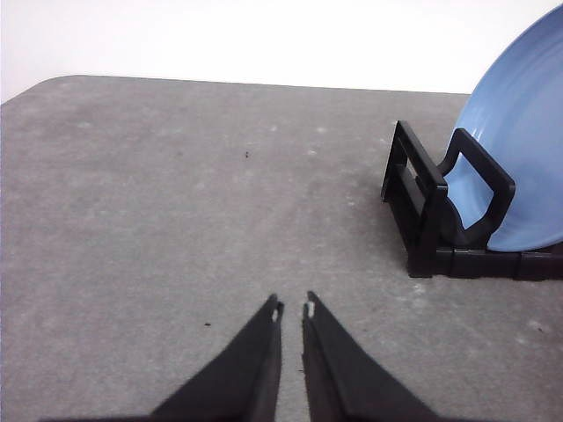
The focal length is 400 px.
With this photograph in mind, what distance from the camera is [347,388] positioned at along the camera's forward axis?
0.076 metres

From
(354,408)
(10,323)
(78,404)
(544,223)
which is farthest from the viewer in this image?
(544,223)

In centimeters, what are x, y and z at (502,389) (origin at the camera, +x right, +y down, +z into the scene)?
(12.0, 10.2, 22.9)

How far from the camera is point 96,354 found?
0.766 feet

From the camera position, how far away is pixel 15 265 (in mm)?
292

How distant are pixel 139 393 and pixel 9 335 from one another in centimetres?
9.5

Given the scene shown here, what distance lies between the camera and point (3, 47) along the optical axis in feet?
2.195

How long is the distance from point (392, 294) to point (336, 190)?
0.148 m

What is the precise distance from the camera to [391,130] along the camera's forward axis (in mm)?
555

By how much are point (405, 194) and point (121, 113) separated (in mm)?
413

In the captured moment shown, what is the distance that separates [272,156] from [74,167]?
211 millimetres

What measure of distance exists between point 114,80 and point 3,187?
363 mm

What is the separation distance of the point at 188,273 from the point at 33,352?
10.2 centimetres

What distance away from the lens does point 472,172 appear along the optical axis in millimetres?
364

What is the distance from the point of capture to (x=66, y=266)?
294 mm

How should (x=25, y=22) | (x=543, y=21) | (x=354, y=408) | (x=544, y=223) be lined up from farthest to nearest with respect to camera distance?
(x=25, y=22)
(x=543, y=21)
(x=544, y=223)
(x=354, y=408)

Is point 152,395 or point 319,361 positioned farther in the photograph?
point 152,395

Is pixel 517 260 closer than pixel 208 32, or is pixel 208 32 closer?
pixel 517 260

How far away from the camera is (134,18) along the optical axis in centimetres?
64.7

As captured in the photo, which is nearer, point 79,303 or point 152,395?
point 152,395

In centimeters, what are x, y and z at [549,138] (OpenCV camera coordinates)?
(20.2, -5.7, 31.7)

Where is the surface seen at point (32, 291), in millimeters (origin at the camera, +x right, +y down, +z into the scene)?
(-176, 55, 272)

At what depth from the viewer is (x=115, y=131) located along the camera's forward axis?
0.502 meters
